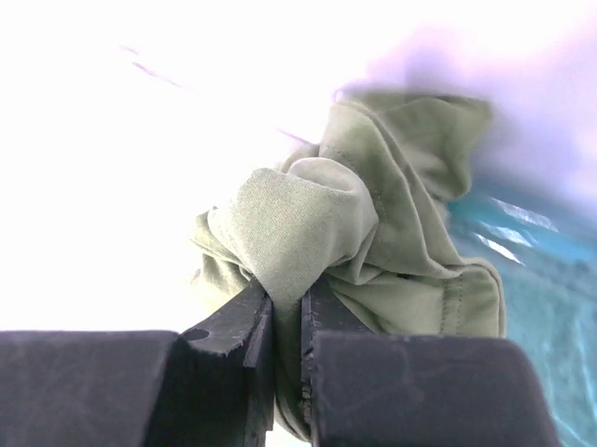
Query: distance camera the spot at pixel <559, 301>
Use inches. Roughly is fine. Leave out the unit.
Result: 13
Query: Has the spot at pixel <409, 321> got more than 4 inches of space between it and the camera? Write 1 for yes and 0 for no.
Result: 1
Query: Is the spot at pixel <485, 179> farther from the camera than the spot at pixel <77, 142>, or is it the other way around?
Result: spot at pixel <77, 142>
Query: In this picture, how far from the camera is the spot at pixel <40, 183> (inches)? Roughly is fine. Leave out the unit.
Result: 19
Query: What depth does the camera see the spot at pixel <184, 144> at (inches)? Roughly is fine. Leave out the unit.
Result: 18
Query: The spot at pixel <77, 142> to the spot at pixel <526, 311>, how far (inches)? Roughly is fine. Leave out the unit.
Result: 23
